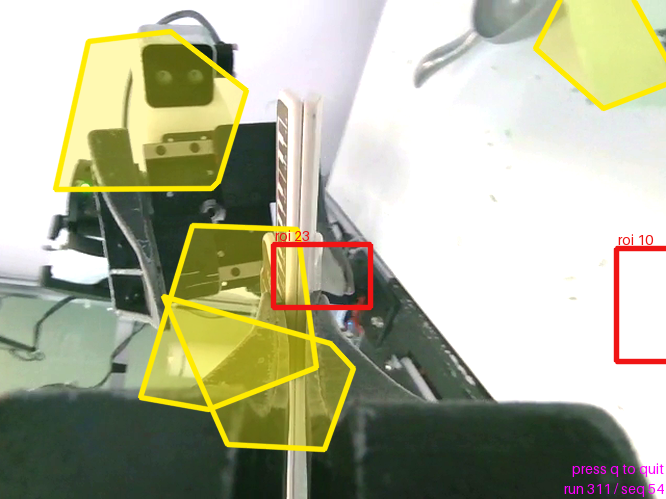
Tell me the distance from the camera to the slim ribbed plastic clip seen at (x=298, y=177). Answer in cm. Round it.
The depth is 12 centimetres.

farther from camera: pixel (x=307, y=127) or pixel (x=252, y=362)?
I'd go with pixel (x=307, y=127).

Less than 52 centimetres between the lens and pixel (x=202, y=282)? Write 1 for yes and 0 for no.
1

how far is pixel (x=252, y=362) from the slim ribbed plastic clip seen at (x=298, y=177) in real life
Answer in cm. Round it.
Around 5 centimetres.

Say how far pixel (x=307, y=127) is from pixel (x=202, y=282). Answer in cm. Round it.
That's roughly 17 centimetres.

